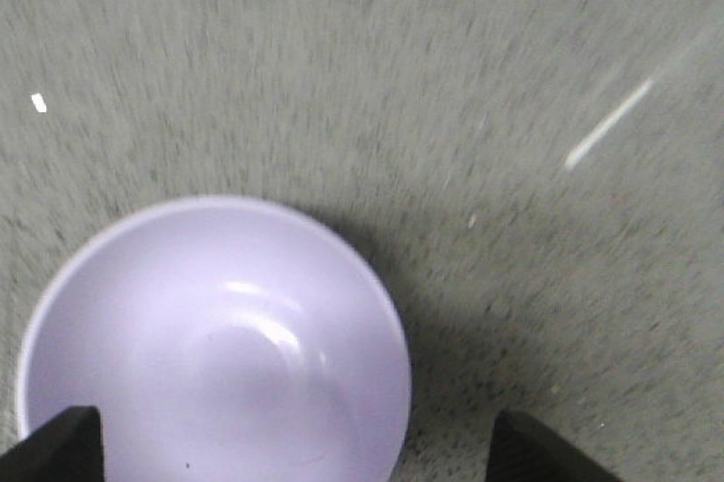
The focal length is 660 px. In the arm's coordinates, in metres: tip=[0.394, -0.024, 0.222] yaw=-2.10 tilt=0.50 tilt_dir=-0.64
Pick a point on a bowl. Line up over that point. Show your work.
Bowl: pixel (231, 340)
Going straight down, the gripper lands at: (270, 413)
Offset right in the picture ≈ -0.017 m
Offset up in the picture ≈ 0.028 m
Picture right, in the arm's axes = (cos(yaw), sin(yaw)) = (cos(-2.10), sin(-2.10)) = (-0.505, -0.863)
Picture up, in the arm's axes = (-sin(yaw), cos(yaw)) = (0.863, -0.505)
Move = offset right * picture right + offset up * picture up = -0.017 * (-0.505, -0.863) + 0.028 * (0.863, -0.505) = (0.033, 0.001) m
New position = tip + move = (0.394, -0.024) + (0.033, 0.001) = (0.427, -0.023) m
Length of the move = sqrt(0.033^2 + 0.001^2) = 0.033 m
Lined up before moving (within 0.02 m)? 0.033 >= 0.02, so no
